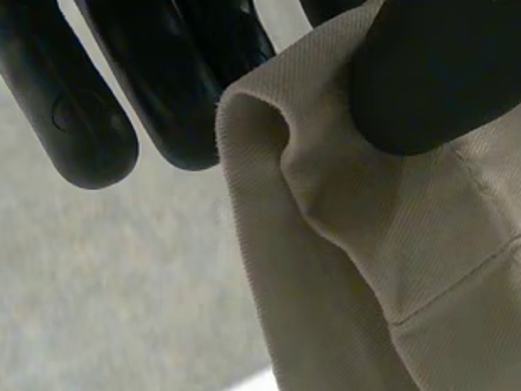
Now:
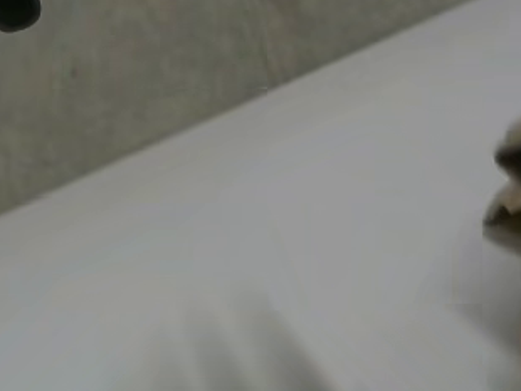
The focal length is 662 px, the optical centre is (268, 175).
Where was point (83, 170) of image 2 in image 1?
[227, 383]
